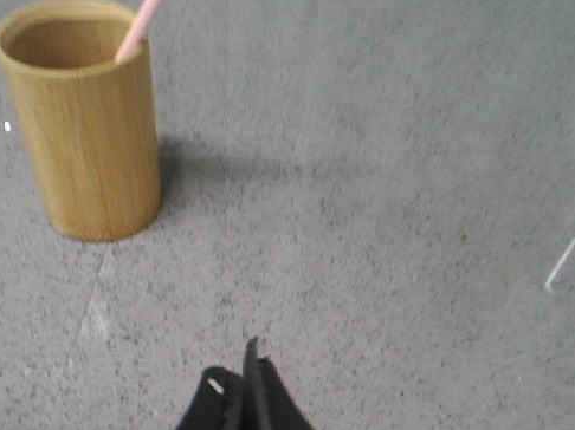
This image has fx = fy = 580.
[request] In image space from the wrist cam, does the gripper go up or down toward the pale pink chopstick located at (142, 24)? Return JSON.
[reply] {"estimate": "up"}
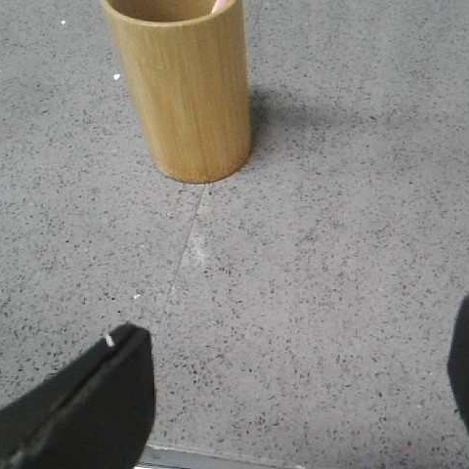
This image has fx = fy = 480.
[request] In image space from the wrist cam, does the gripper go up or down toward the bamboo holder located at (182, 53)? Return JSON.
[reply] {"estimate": "up"}
